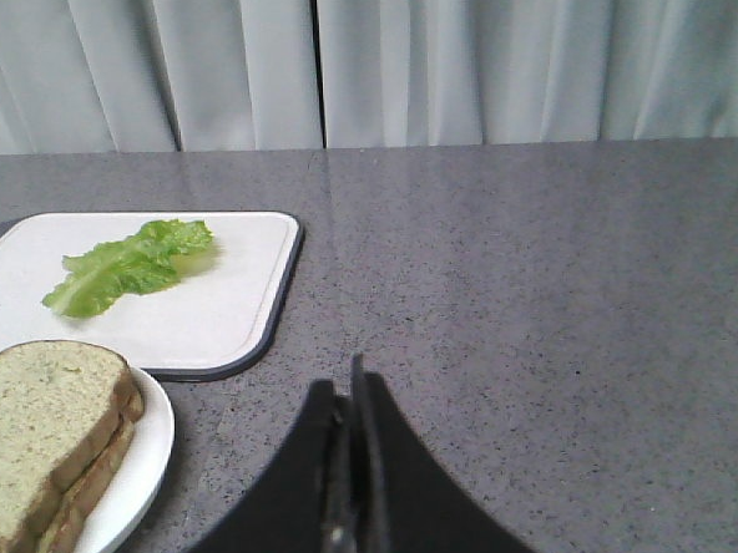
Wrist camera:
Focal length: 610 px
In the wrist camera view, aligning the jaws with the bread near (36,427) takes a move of 6.6 inches left and 5.3 inches down.
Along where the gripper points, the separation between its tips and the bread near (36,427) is 7.2 inches.
